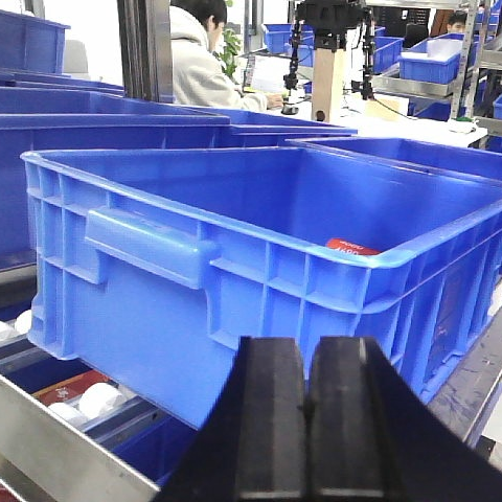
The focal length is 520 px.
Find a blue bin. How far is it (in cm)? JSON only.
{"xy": [177, 253], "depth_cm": 30.7}
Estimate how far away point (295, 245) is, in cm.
27.4
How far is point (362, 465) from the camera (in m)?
0.080
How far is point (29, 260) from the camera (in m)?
0.582
